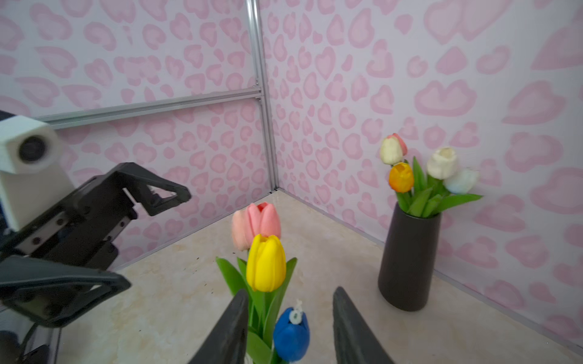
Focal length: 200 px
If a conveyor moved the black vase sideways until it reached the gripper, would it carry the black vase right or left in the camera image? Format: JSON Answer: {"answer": "left"}
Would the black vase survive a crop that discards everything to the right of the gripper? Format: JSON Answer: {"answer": "no"}
